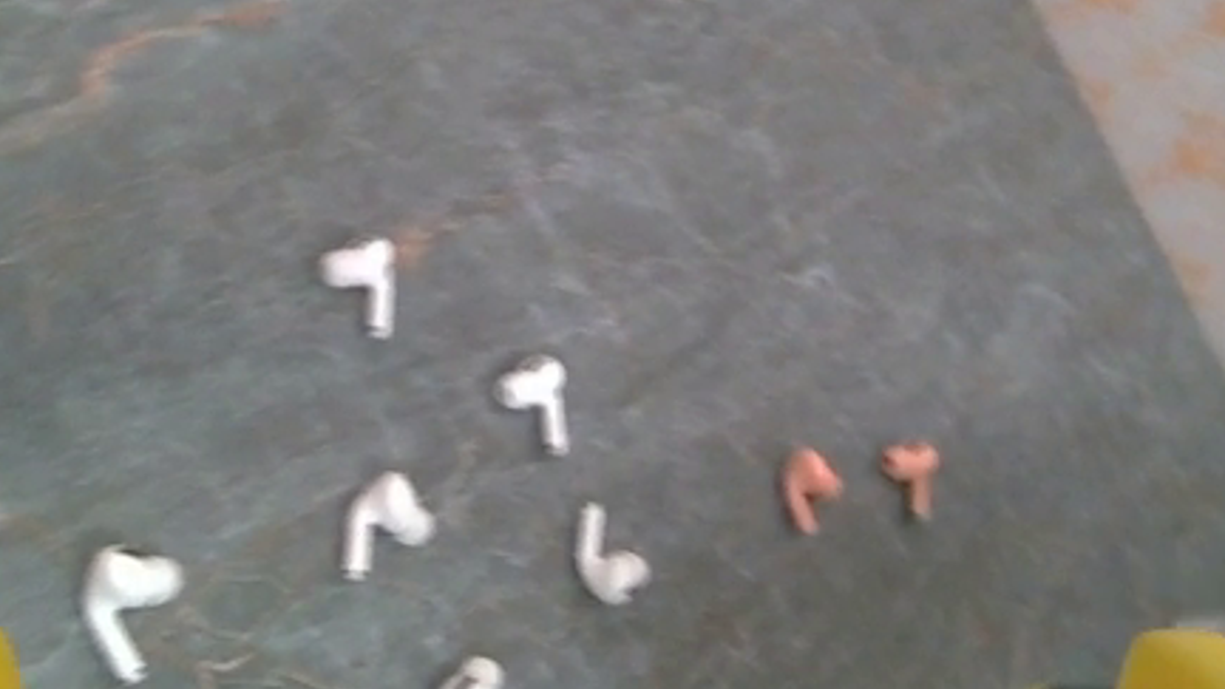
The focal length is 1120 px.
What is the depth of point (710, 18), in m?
0.55
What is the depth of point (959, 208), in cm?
59.9
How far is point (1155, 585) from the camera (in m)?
0.55
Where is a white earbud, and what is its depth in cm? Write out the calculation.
Location: (126, 577)
Edge pixels: (102, 657), (146, 553)
Size in the image = sqrt((146 - 102)^2 + (657 - 553)^2) = 113 px
Real size ≈ 2.7 cm
Depth = focal length * real size / size in the image = 1120 * 2.7 / 113 = 26.8 cm
